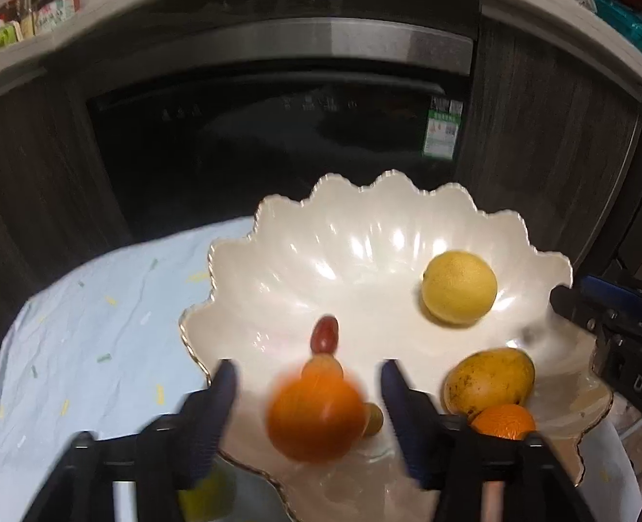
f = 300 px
Input: Depth-wise, pixel (458,339) or the white scalloped bowl seen at (360,192): which comes first?
Output: Pixel (458,339).
Input: Compared with the lemon seen at (460,287), is the blurred orange seen at (317,418) closer to the camera?
Output: Yes.
Input: How far is the yellow fruit seen at (205,498) away from the white scalloped bowl seen at (360,192)?
Output: 26.0 cm.
